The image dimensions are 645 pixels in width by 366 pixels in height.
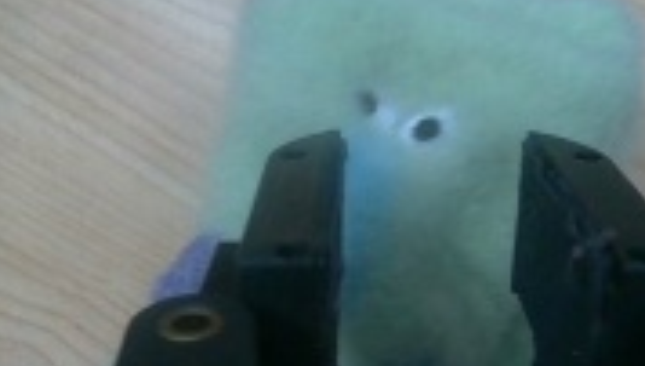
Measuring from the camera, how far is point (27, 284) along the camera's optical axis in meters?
0.166

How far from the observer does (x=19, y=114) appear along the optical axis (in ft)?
0.602

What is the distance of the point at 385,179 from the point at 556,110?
2.3cm

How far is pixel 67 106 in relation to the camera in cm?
18.3

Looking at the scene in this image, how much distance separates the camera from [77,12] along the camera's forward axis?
0.194 meters

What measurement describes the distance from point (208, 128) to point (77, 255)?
1.54 inches

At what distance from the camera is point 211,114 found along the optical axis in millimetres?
180

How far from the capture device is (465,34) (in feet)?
0.330

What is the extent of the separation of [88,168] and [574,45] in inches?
4.51

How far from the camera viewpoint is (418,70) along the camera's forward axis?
100mm

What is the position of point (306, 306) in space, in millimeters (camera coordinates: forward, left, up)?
(69, 1, -11)

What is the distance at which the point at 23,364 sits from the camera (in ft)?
0.524

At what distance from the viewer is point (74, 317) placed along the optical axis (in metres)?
0.163

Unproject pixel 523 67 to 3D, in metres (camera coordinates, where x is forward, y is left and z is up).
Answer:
(0.099, -0.026, 0.015)

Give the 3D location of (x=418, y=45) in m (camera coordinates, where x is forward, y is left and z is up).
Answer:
(0.101, -0.012, 0.018)

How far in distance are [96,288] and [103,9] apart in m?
0.071
